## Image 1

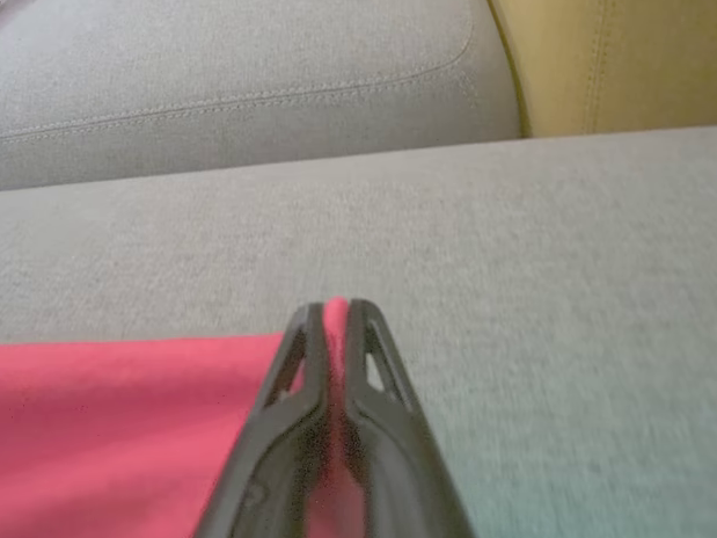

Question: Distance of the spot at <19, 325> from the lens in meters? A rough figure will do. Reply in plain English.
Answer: The camera sees the spot at <19, 325> at a depth of 0.21 m.

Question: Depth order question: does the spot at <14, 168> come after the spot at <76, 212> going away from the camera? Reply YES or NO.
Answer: YES

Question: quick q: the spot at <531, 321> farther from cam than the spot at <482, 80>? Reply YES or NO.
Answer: NO

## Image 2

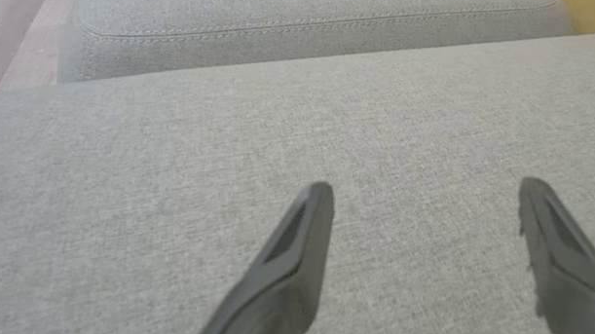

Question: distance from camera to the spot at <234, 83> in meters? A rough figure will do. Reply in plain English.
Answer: From the viewpoint of this photo, the spot at <234, 83> is 0.28 m away.

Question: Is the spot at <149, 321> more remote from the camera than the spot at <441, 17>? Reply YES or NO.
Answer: NO

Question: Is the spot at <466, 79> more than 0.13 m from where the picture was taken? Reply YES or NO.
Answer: YES

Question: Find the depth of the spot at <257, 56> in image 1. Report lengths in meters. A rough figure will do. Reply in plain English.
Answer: The camera sees the spot at <257, 56> in image 1 at a depth of 0.45 m.

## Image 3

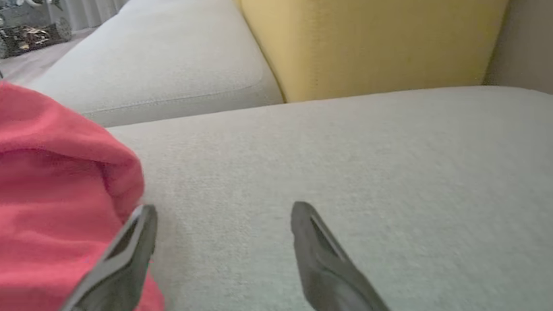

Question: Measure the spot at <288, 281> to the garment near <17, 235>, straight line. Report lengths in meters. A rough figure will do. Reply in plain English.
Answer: The segment joining the spot at <288, 281> and the garment near <17, 235> has a length of 0.14 m.

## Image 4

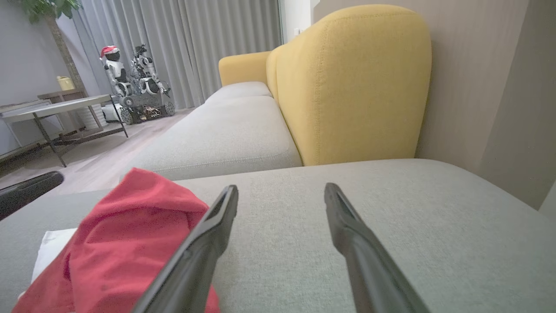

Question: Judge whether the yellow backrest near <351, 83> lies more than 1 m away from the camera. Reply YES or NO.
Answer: NO

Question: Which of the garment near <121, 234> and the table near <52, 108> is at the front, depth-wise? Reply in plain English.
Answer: From the camera's viewpoint, the closer of the garment near <121, 234> and the table near <52, 108> is the garment.

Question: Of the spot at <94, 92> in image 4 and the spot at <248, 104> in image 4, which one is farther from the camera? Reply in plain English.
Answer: Of the spot at <248, 104> in image 4 and the spot at <94, 92> in image 4, the more remote from the camera is the spot at <94, 92> in image 4.

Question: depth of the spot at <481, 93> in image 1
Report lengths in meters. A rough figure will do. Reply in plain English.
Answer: The spot at <481, 93> in image 1 lies at roughly 0.45 m from the camera.

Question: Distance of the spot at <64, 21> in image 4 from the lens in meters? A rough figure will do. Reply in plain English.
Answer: The camera's distance to the spot at <64, 21> in image 4 comes out to 2.65 m.

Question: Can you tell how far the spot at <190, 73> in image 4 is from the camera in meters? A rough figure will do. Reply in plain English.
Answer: The range from the camera to the spot at <190, 73> in image 4 is 3.36 m.

